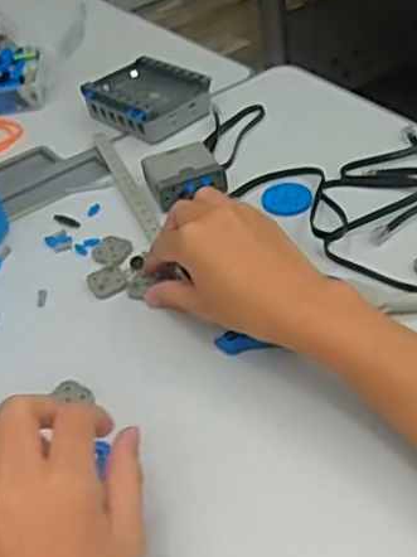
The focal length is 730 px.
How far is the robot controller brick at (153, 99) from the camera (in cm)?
68.1
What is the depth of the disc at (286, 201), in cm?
57.8
